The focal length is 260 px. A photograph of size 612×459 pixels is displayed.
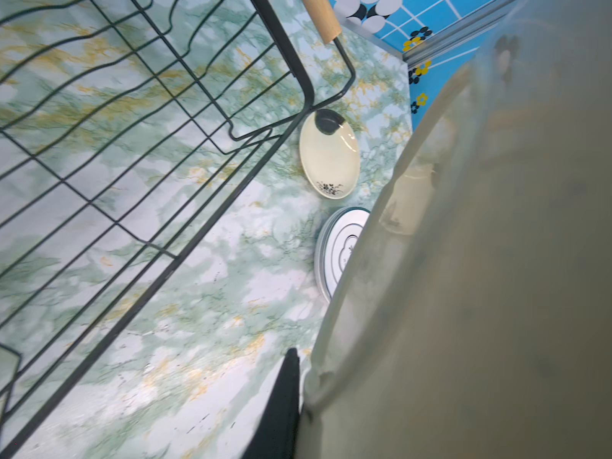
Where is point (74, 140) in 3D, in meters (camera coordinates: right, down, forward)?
(-0.227, -0.082, 0.250)

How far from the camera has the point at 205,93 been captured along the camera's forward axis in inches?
12.69

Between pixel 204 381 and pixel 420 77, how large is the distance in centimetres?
81.1

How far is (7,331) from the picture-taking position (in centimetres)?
22.8

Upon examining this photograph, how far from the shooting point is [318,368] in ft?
0.259

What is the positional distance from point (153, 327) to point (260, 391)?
0.279 meters

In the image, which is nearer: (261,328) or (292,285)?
(261,328)

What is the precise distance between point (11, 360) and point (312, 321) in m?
0.344

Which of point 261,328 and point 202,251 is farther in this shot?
point 261,328

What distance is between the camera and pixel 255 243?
1.240ft

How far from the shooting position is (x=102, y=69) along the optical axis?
26.2cm

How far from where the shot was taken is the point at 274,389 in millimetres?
72

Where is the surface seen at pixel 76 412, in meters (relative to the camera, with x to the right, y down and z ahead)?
(-0.218, 0.161, 0.258)

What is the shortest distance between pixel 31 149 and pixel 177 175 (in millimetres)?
122

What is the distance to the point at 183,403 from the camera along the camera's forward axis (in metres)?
0.318

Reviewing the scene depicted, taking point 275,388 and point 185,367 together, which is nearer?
point 275,388

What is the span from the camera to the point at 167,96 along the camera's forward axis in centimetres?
30.1

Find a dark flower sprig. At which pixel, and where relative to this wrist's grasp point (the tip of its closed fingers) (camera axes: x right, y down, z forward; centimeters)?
(330, 188), offset (4.6, -11.6, 36.9)
